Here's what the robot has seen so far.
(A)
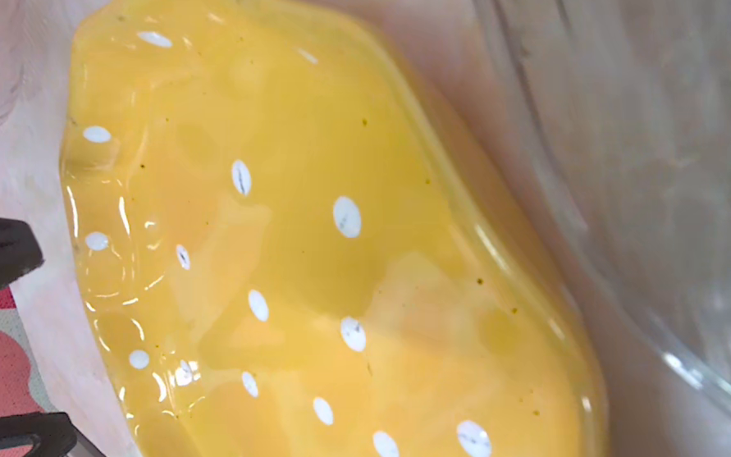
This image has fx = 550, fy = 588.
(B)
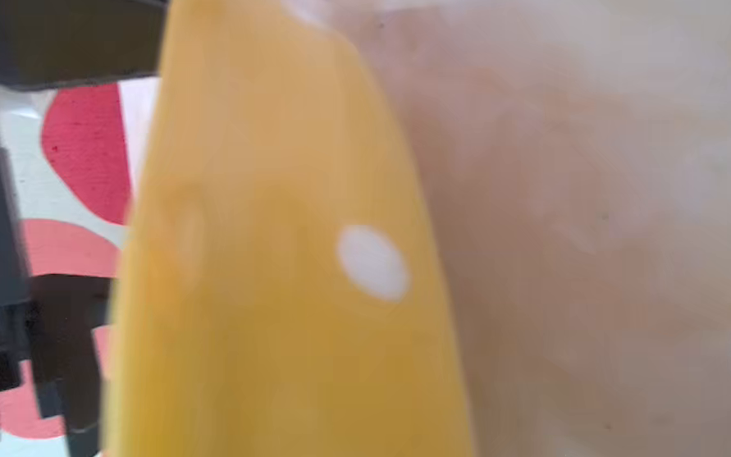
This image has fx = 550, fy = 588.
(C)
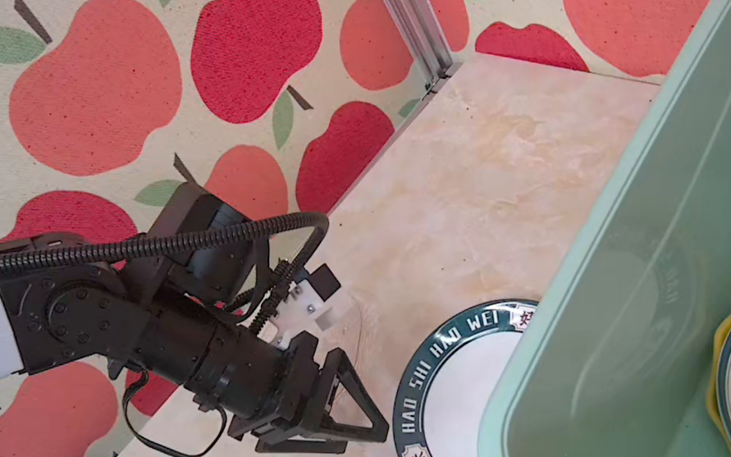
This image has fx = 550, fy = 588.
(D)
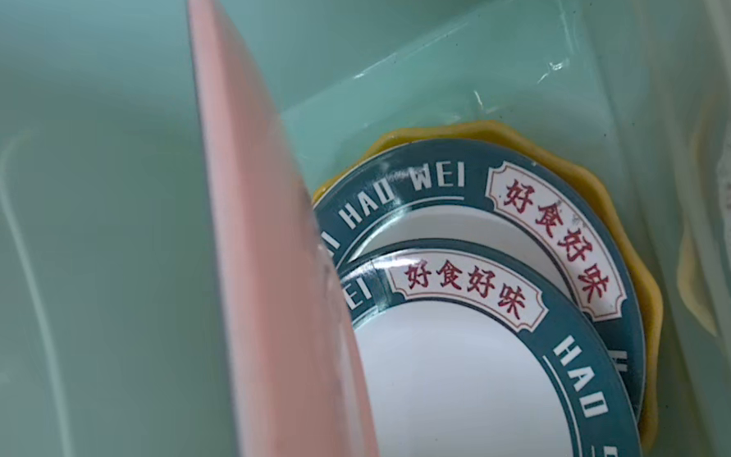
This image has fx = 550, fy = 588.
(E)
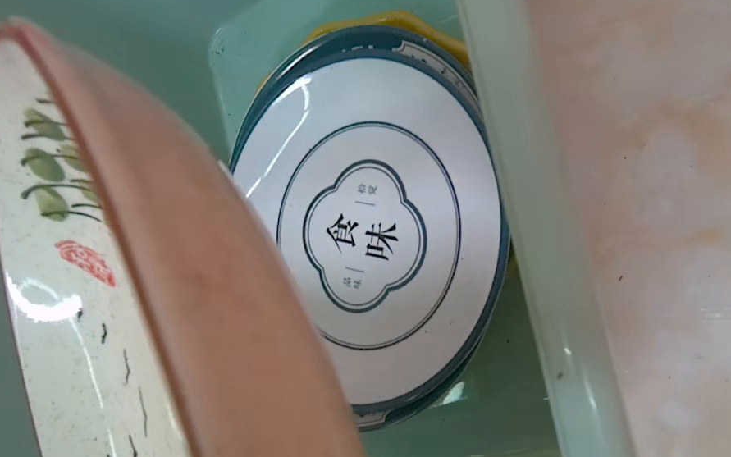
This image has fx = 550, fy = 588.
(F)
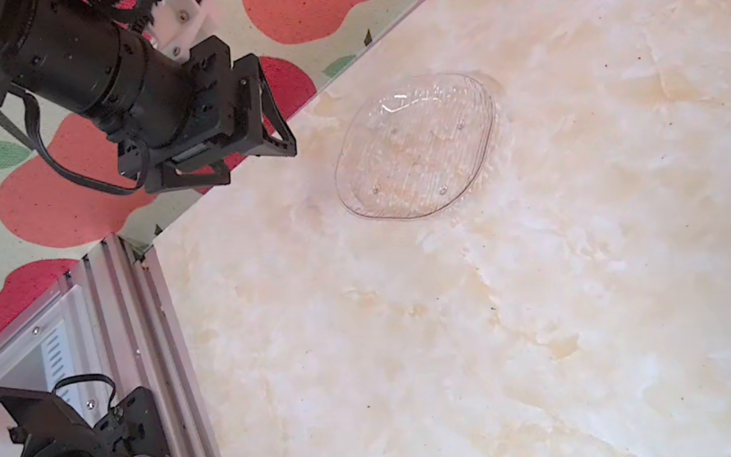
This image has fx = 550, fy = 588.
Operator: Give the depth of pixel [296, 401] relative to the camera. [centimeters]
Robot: Its depth is about 44.0 cm.
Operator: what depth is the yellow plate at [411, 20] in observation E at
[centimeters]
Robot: I'd say 31.2 cm.
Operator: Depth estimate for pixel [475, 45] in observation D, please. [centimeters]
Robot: Depth: 29.0 cm.
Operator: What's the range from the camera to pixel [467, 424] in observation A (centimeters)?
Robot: Maybe 10.5 cm.
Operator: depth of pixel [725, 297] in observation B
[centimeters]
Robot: Looks like 8.7 cm.
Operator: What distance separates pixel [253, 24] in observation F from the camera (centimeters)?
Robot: 61.1 cm from the camera.
